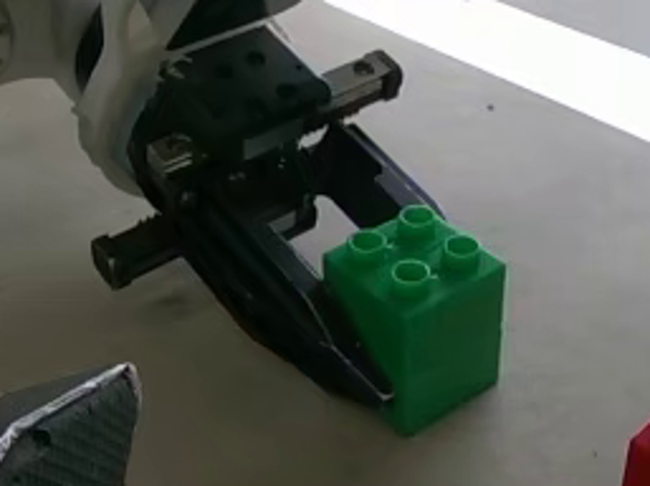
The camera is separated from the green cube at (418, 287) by 22.1 cm.
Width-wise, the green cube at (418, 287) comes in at 3.6 cm.
